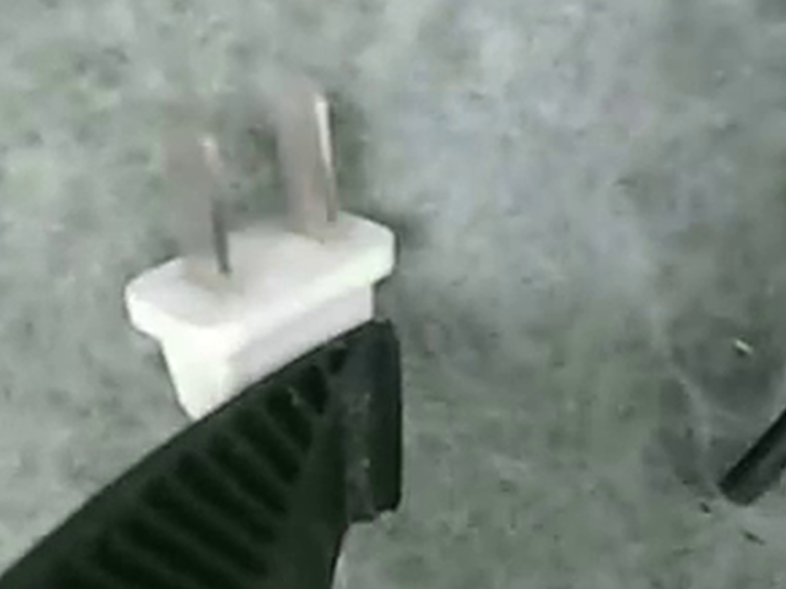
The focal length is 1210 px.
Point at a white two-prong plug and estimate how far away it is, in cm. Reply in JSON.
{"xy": [260, 290], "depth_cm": 12.3}
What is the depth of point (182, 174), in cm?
12.2
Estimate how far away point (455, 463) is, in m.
0.14
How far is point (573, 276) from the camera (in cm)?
13.8
